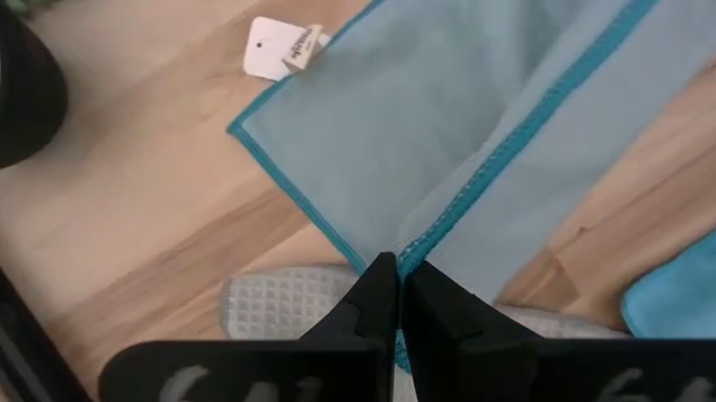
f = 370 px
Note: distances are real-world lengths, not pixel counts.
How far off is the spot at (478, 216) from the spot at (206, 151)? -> about 17.0 centimeters
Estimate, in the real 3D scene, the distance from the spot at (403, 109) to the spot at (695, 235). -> about 20.2 centimeters
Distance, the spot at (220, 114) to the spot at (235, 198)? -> about 5.2 centimeters
